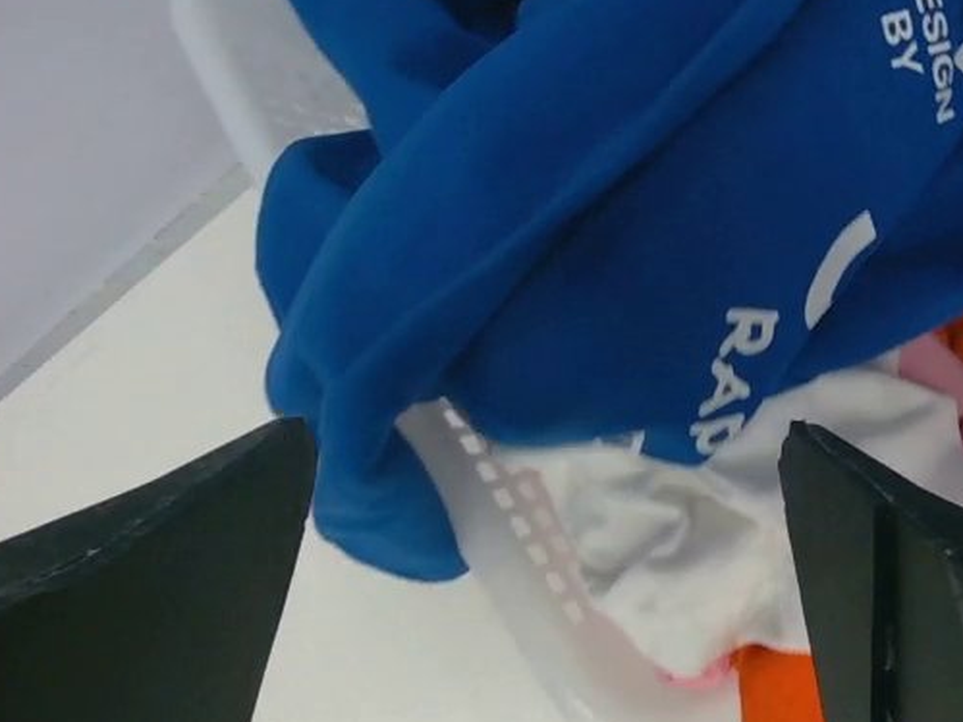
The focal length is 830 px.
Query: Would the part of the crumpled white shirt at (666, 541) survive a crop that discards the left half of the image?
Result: Yes.
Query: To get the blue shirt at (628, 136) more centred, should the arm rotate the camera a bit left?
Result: No.
